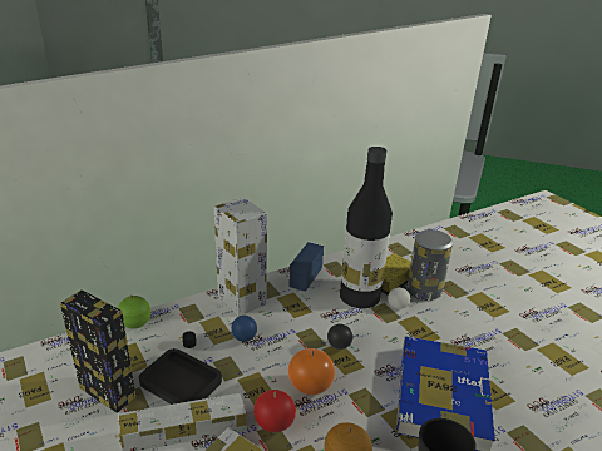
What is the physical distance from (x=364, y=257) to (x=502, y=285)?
31.8 cm

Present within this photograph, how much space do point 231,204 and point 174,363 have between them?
29.1cm

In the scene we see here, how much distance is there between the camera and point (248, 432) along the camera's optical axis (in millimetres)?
829

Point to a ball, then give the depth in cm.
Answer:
(243, 328), 97.1 cm

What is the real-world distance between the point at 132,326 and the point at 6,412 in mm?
247

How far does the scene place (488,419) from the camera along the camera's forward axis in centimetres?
84.8

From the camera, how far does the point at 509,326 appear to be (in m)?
1.074

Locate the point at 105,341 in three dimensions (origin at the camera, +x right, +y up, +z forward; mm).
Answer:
(-271, -162, 771)

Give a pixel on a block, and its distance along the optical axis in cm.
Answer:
[306, 266], 111.4 cm

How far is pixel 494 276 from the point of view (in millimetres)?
1207

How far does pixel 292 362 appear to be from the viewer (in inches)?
34.84

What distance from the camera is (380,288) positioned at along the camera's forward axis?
43.15 inches

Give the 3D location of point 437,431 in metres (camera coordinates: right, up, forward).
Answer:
(0.173, -0.266, 0.761)

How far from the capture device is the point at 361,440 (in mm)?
766

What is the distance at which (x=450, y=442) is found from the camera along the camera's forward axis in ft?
2.505
